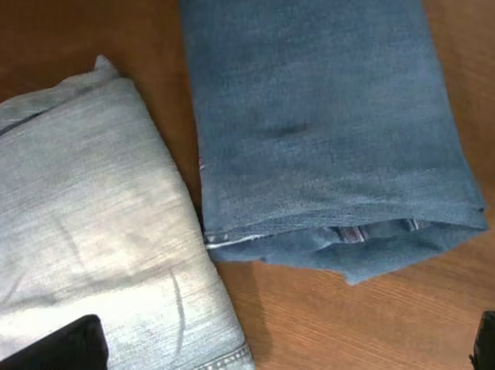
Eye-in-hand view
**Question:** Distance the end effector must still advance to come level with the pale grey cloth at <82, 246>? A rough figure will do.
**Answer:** 152 millimetres

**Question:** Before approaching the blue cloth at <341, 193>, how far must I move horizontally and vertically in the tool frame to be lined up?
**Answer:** right: 31 millimetres and down: 34 millimetres

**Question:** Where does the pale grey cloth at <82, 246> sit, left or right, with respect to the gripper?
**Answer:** left

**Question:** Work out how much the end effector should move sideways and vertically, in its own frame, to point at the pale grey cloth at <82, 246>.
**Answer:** left: 146 millimetres and down: 73 millimetres

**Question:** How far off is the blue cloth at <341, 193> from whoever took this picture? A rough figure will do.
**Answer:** 250 millimetres

